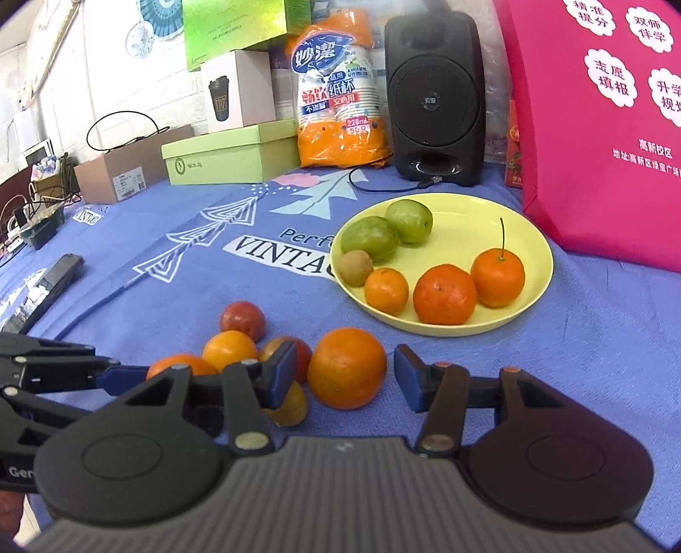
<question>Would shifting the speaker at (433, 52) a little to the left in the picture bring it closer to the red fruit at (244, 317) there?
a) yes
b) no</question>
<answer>a)</answer>
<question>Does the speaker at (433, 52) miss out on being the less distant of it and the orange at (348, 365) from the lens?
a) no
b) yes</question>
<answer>b)</answer>
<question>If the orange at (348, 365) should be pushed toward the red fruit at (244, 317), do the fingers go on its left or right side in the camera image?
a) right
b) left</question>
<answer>a)</answer>
